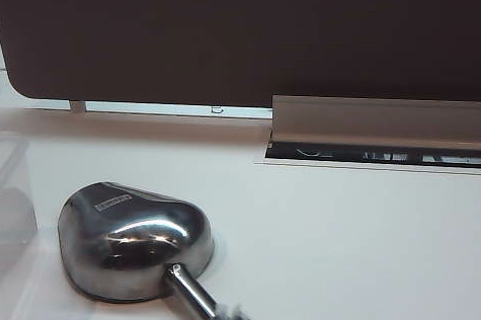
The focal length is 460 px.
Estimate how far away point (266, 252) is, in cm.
40.9
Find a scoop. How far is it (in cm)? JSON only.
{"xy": [135, 245], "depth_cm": 35.0}
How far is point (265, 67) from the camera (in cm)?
65.2
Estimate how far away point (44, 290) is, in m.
0.36
